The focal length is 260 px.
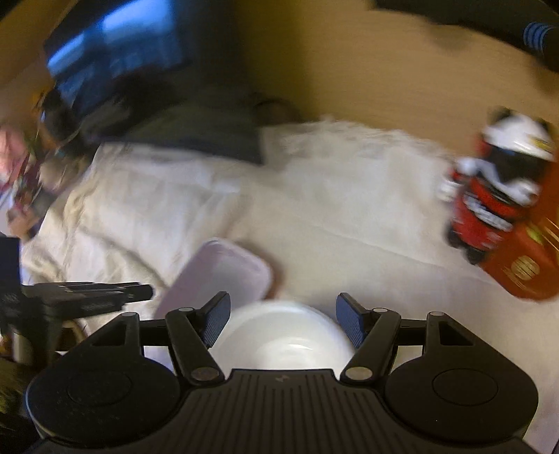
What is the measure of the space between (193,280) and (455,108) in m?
0.470

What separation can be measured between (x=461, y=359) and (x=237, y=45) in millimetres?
347

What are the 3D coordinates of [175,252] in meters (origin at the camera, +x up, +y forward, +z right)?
(-0.032, 0.415, -0.179)

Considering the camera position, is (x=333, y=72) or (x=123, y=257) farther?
(x=123, y=257)

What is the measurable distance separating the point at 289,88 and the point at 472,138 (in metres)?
0.319

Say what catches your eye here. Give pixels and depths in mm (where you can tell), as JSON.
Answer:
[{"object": "white bowl", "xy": [283, 335]}, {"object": "pinkish tray", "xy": [227, 272], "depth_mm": 391}]

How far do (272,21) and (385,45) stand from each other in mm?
178

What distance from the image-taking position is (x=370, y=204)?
39.7 centimetres

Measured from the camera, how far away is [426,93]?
28.9 centimetres

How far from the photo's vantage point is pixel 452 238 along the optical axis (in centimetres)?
35.2

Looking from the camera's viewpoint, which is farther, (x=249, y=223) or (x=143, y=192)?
(x=143, y=192)

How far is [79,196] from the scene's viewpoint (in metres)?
0.587

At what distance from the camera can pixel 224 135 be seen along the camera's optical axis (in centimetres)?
38.8

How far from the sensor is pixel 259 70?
1.345ft

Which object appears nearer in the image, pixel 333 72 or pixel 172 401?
pixel 172 401

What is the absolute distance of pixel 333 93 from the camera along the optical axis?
1.244 feet

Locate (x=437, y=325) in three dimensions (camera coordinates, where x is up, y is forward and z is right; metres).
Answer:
(-0.031, 0.074, 0.053)

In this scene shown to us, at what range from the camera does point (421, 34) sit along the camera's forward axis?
223mm
